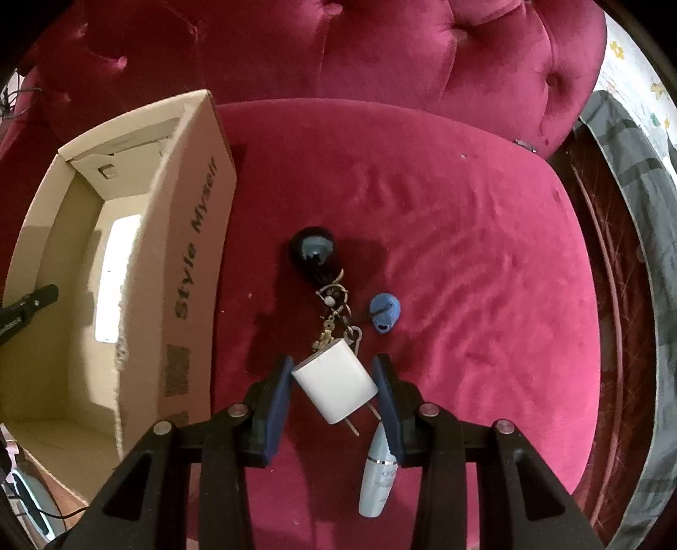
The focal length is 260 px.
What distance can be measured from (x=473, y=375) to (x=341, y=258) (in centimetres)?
16.3

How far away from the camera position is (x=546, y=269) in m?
0.23

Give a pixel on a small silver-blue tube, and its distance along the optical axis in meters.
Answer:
[376,473], 0.166 meters

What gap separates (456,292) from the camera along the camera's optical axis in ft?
0.73

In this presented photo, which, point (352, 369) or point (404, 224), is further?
point (404, 224)

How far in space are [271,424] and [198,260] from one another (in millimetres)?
137

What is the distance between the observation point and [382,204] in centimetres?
23.9

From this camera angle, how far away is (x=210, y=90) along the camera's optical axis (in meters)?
0.28

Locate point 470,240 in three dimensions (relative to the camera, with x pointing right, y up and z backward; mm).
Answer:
(138, 53, -235)

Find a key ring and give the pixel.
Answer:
(313,253)

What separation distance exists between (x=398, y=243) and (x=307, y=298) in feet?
0.31

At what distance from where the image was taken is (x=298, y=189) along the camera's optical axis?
0.24m

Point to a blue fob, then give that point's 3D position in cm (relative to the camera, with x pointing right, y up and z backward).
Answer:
[384, 313], at (4.1, -1.7, -21.2)

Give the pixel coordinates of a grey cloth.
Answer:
(643, 178)

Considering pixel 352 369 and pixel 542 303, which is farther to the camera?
pixel 542 303

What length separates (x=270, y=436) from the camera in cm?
7.3

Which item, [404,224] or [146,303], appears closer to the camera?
[146,303]

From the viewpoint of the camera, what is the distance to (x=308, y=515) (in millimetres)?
166

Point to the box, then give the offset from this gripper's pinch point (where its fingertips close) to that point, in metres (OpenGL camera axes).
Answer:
(190,262), offset (-0.098, 0.057, -0.028)

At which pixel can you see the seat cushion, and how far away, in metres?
(465, 253), 0.231 metres

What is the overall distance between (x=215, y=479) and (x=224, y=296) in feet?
0.60

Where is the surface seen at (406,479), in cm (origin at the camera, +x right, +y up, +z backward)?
(6.4, -16.4, -18.0)

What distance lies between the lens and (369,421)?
0.19 meters
